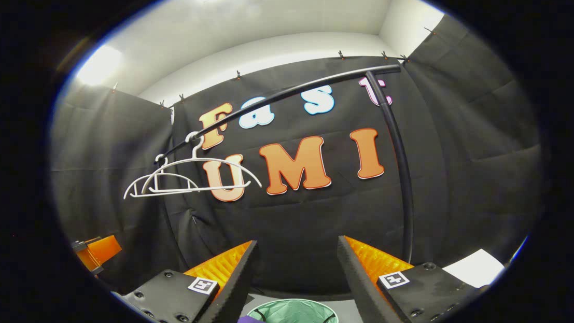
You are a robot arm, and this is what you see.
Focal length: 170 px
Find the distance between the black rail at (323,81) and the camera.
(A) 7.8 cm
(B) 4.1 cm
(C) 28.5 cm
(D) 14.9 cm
C
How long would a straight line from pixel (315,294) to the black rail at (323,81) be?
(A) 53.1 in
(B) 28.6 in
A
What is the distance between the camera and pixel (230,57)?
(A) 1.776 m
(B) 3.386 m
A
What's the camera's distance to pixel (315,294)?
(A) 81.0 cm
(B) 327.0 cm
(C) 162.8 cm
A
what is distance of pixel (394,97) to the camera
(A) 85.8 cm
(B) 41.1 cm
A
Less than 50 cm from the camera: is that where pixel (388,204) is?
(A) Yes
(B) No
B
